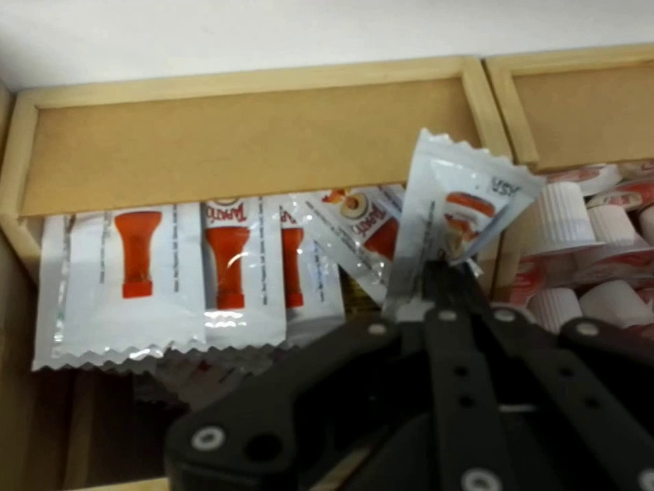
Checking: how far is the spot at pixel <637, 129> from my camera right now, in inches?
6.6in from the camera.

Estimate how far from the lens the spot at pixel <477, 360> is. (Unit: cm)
Estimated at 10.0cm.

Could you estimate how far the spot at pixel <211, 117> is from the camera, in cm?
17.4cm, roughly.

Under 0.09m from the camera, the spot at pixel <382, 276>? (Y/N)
N

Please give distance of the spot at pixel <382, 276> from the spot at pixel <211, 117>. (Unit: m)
About 0.081m.

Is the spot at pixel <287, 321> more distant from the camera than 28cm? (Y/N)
N

